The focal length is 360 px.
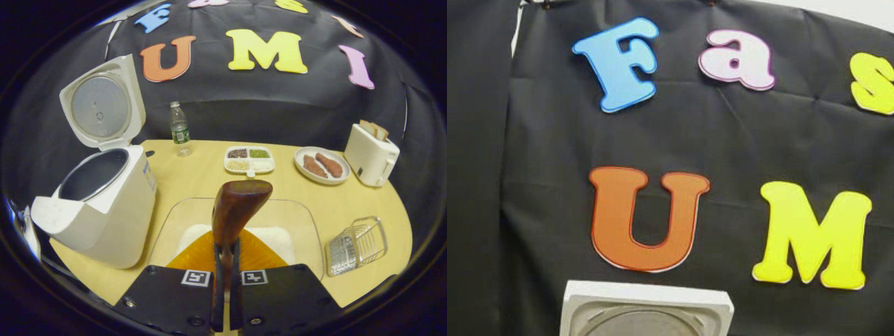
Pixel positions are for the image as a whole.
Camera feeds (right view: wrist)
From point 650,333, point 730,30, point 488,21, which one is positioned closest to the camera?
point 650,333

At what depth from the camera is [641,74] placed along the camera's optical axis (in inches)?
38.93

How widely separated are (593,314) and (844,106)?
0.91m

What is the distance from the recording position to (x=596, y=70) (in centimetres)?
100.1

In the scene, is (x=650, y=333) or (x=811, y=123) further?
(x=811, y=123)

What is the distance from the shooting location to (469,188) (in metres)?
0.76

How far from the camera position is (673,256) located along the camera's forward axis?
0.86 meters

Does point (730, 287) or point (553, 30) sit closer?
point (730, 287)

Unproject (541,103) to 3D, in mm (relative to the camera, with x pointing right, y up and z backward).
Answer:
(-356, 225, -963)

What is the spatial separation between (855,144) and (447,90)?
3.492 ft

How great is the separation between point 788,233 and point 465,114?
0.88 meters

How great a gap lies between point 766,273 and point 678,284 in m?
0.23

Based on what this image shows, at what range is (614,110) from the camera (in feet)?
3.17

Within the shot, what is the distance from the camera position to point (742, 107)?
3.103ft

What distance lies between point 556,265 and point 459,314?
293mm

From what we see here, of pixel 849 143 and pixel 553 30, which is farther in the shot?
pixel 553 30

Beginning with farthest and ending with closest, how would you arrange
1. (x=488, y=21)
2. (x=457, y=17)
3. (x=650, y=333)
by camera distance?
(x=488, y=21) > (x=457, y=17) > (x=650, y=333)

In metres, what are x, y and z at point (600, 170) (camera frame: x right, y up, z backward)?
(-0.185, -0.007, -0.921)

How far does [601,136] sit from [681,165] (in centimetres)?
23.4

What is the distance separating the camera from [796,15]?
1.00 m

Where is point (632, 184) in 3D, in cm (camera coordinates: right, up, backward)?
(-9.6, -4.7, -90.8)

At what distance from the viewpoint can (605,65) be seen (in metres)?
1.00

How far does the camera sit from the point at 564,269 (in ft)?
2.77
